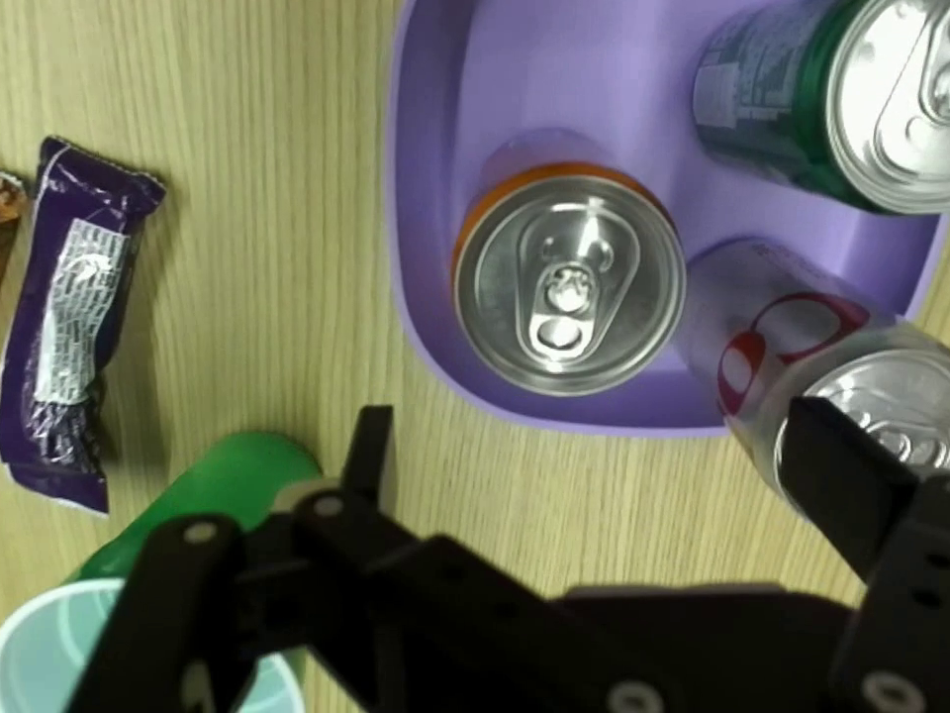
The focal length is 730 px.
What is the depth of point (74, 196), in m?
0.26
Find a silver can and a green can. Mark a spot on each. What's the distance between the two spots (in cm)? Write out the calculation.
Silver can: at (569, 263), depth ≈ 18.0 cm
Green can: at (895, 105), depth ≈ 15.3 cm
Offset in the image plane ≈ 7.1 cm
Depth offset = 18.0 - 15.3 = 2.7 cm
Straight-line distance = √(offset in the image plane² + depth offset²) = √(7.1² + 2.7²) = 7.6 cm
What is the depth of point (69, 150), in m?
0.26
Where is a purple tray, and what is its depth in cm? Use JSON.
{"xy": [512, 67], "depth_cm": 25.2}
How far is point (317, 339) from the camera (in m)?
0.29
